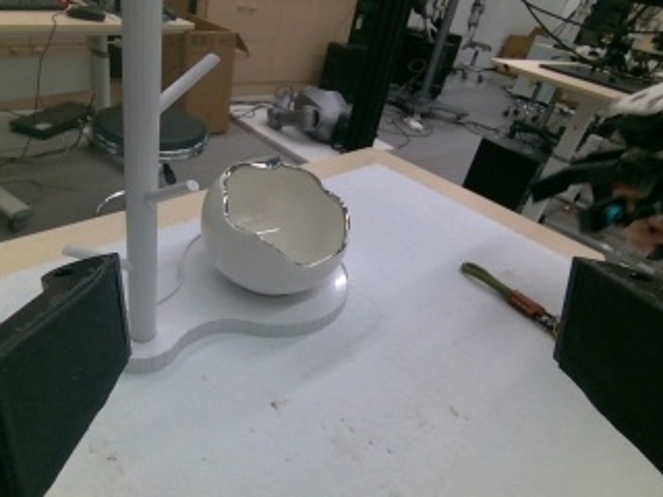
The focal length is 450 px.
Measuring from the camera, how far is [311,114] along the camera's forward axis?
253.0cm

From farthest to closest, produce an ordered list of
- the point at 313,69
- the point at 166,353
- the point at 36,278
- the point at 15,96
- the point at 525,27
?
the point at 525,27, the point at 313,69, the point at 15,96, the point at 36,278, the point at 166,353

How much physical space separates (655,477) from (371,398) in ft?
0.731

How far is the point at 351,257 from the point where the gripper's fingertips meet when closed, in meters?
0.415

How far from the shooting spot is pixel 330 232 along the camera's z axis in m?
0.427

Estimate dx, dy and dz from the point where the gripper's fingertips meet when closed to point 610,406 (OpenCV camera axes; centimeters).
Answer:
(4.7, 2.0, -3.3)

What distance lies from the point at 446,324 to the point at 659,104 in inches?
10.25

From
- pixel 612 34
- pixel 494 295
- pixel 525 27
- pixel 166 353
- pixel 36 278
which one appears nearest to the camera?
pixel 166 353

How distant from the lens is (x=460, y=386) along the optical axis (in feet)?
1.299

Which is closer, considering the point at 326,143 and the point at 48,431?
the point at 48,431

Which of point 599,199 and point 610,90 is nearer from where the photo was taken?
point 599,199

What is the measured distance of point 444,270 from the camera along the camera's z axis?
0.551 m

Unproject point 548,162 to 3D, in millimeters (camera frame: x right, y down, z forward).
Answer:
(970, -388, 2098)

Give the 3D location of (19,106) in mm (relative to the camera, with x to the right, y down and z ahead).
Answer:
(-1560, -712, 2121)

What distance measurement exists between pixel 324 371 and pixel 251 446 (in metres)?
0.091

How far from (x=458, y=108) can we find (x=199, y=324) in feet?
13.006

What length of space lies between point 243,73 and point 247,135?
2.371ft

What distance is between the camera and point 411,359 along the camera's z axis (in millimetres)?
409

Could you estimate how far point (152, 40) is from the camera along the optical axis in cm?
22.8

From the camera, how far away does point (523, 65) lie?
6.822 feet

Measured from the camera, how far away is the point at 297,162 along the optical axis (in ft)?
7.715

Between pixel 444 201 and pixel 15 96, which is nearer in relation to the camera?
pixel 444 201

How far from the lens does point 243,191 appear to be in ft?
1.350

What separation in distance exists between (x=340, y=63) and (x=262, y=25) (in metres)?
0.589

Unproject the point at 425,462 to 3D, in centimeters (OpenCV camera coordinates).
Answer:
(6.6, 15.3, 32.5)

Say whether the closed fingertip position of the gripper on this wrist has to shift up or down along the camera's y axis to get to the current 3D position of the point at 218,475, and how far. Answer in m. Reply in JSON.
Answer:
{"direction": "down", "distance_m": 0.137}

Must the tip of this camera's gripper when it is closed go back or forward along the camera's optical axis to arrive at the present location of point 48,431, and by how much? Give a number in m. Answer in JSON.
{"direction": "back", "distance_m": 0.055}
